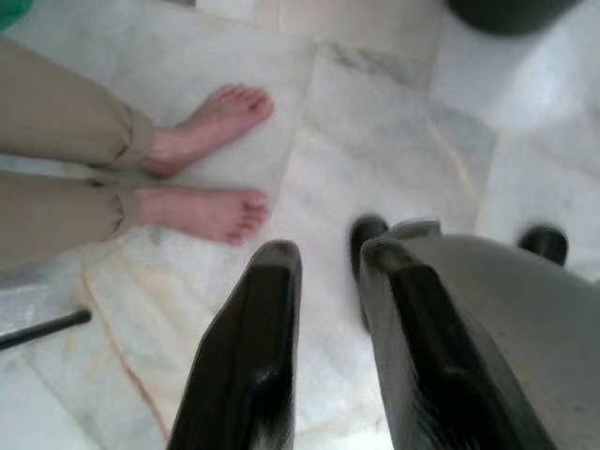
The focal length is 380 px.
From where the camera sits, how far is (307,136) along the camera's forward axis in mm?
673

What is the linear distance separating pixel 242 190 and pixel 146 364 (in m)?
0.367

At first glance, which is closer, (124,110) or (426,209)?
(124,110)

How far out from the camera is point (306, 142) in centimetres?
67.2

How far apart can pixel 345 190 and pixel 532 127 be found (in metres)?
0.326

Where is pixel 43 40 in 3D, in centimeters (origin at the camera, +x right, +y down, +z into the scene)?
(-56.0, -39.8, 80.4)

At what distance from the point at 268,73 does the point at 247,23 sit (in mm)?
105

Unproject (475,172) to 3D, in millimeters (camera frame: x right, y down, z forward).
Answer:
(283, -92, 641)

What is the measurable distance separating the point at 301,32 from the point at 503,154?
41.1 centimetres

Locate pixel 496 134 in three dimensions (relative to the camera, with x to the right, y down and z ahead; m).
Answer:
(0.318, -0.157, 0.640)

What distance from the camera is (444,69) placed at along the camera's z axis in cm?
65.3

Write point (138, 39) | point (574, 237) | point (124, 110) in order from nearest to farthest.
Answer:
point (124, 110), point (574, 237), point (138, 39)

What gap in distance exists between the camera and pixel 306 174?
0.670m

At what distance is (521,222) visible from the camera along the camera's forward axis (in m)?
0.631

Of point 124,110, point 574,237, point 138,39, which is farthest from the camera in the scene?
point 138,39

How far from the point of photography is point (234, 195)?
2.154 ft

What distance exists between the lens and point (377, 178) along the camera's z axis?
25.85 inches

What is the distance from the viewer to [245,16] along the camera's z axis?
0.696 m

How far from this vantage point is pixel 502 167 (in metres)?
0.637

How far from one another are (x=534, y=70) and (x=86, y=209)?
0.725 meters

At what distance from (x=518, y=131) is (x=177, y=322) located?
68.1 cm

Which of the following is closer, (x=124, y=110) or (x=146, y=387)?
(x=124, y=110)
